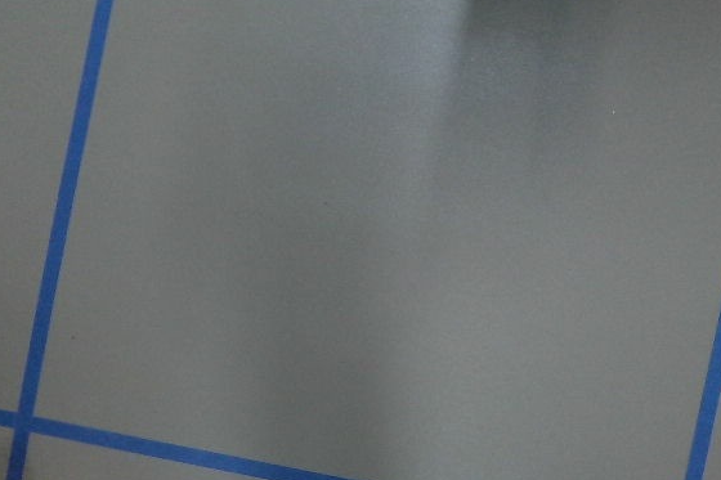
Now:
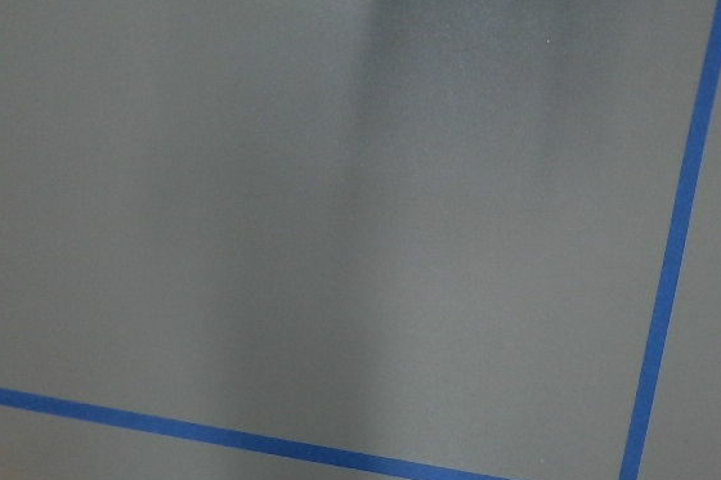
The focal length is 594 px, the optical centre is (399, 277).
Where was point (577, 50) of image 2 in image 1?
[639, 111]
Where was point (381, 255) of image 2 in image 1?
[449, 301]
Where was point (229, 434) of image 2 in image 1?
[298, 471]
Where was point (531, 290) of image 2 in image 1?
[592, 337]
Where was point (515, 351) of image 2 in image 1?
[577, 396]
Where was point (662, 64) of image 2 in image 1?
[719, 126]
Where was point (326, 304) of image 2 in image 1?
[395, 347]
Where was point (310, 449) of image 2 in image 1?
out of view
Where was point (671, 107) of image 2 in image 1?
out of view
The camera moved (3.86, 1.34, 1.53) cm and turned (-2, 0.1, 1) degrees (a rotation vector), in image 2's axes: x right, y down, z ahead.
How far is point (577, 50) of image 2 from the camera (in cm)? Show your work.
Same point in image 1: (639, 111)
Lens distortion: small
Without the rotation = (639, 111) rotated by (2, -0.1, -1) degrees = (637, 84)
Shift in x = 637 - 577 = 60 px
Pixels from centre = 637 - 399 = 238 px
Depth = (focal length · move right - pixels from centre · move ahead) / shift = (594 · 3.86 - 238 · 1.53) / 60 = (2292.84 - 364.14) / 60 = 1928.7 / 60 = 32.1 cm
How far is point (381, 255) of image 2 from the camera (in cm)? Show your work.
Same point in image 1: (449, 301)
Lens distortion: small
Without the rotation = (449, 301) rotated by (2, -0.1, -1) degrees = (448, 279)
Shift in x = 448 - 381 = 67 px
Pixels from centre = 448 - 399 = 49 px
Depth = (focal length · move right - pixels from centre · move ahead) / shift = (594 · 3.86 - 49 · 1.53) / 67 = (2292.84 - 74.97) / 67 = 2217.87 / 67 = 33.1 cm
